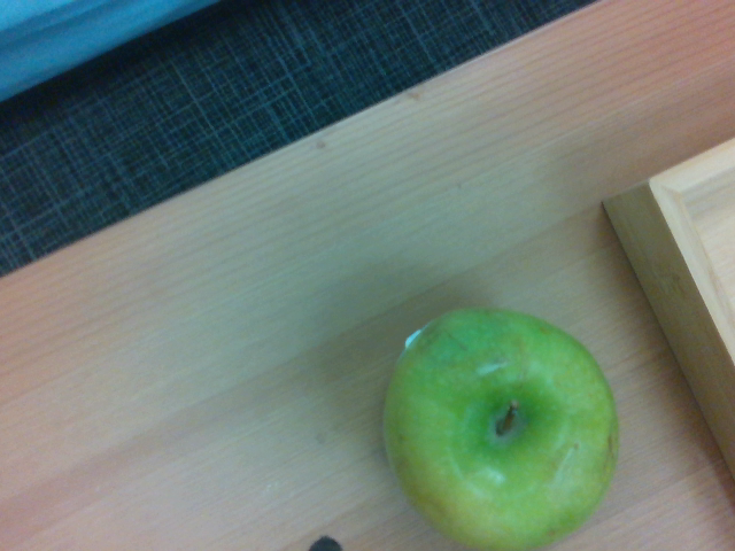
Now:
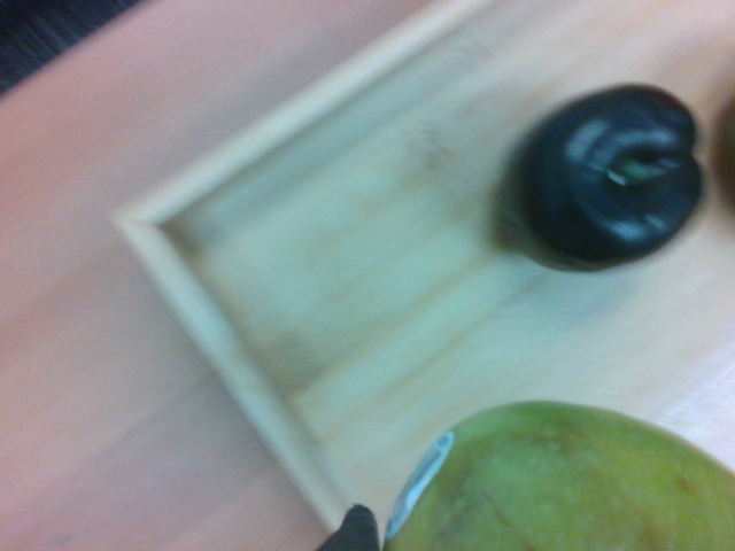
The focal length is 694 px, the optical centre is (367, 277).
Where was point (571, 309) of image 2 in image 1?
out of view
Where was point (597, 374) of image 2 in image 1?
out of view
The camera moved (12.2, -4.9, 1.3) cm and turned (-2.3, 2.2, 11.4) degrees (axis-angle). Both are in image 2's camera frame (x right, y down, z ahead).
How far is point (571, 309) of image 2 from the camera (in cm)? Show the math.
Match in image 1: out of view, so can't triangulate
Depth ≈ 25.3 cm
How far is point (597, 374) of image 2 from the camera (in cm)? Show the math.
Match in image 1: out of view, so can't triangulate
Depth ≈ 25.3 cm
